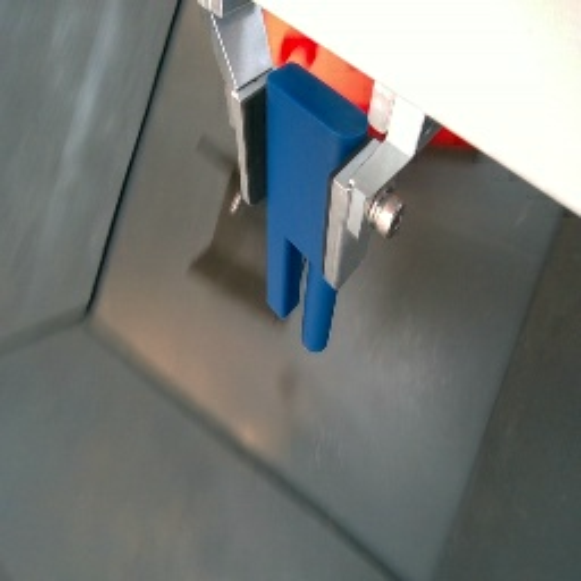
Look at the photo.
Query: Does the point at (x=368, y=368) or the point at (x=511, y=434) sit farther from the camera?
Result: The point at (x=368, y=368)
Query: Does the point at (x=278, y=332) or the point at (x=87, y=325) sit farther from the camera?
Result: The point at (x=87, y=325)
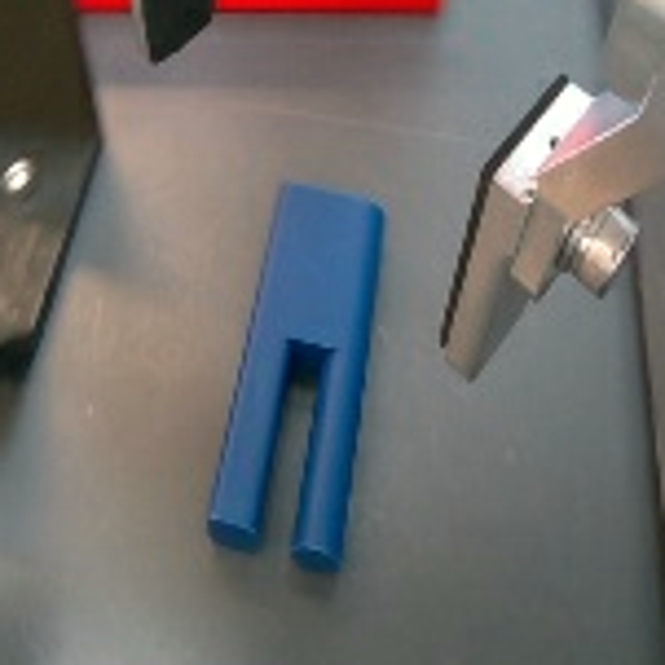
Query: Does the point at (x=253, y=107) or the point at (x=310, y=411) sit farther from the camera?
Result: The point at (x=253, y=107)
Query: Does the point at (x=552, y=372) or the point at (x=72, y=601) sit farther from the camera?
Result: The point at (x=552, y=372)
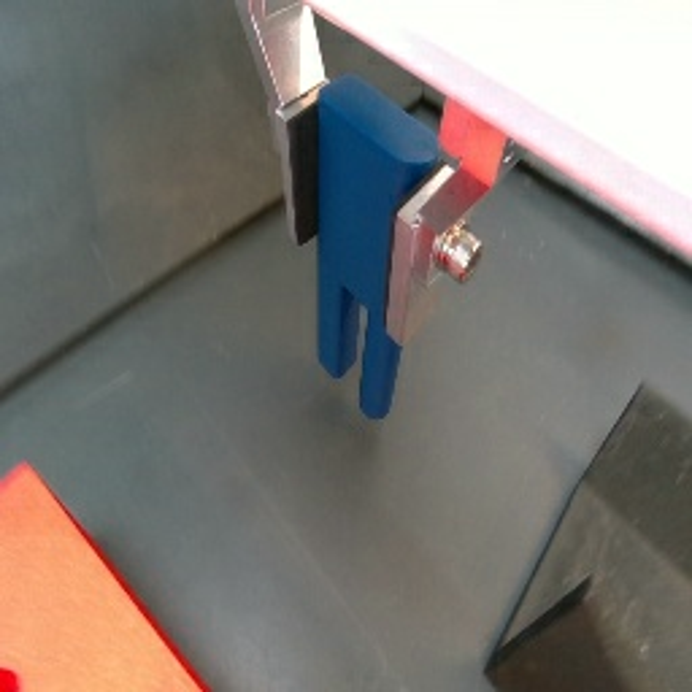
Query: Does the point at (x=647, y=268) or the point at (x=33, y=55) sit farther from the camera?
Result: The point at (x=647, y=268)
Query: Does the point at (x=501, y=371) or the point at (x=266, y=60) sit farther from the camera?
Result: The point at (x=501, y=371)
